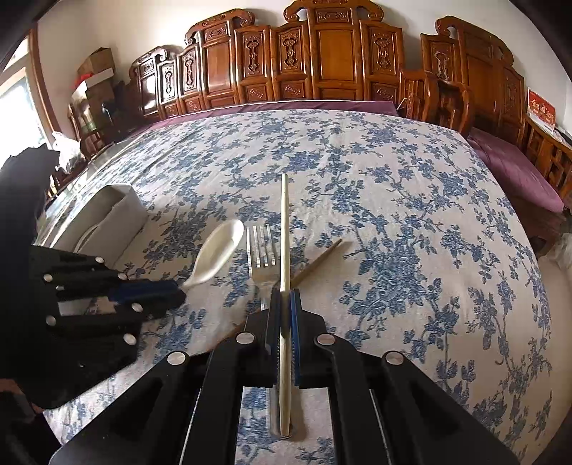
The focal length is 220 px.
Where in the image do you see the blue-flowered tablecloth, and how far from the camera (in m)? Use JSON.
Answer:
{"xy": [411, 233], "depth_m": 0.200}

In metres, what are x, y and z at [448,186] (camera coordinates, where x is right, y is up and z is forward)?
(0.234, 0.079, 0.245)

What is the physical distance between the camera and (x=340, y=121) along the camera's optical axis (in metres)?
0.420

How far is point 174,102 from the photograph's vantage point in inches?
47.73

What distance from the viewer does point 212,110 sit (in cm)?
109.4

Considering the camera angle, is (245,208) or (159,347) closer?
(159,347)

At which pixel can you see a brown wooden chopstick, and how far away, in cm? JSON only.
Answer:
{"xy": [322, 259], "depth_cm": 19.3}

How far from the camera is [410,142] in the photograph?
335 millimetres

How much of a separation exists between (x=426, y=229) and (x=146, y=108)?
2036 millimetres

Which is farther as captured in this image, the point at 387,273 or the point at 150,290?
the point at 387,273

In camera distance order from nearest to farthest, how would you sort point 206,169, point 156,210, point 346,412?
point 346,412 < point 156,210 < point 206,169

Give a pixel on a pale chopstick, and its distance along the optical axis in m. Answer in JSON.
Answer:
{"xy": [285, 222], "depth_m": 0.163}

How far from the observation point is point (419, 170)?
271 mm

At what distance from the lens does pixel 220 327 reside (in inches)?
6.41

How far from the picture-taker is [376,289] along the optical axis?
6.60 inches

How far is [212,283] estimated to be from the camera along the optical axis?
192mm

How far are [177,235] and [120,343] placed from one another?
17.3cm

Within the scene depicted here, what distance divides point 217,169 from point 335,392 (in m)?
0.347

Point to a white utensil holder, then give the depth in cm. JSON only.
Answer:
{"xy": [118, 211], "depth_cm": 21.8}

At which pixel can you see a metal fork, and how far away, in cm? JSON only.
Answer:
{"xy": [263, 250], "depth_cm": 20.8}

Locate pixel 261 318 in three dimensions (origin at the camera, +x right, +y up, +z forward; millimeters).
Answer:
(-10, -35, 95)

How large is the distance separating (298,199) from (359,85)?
102.2cm
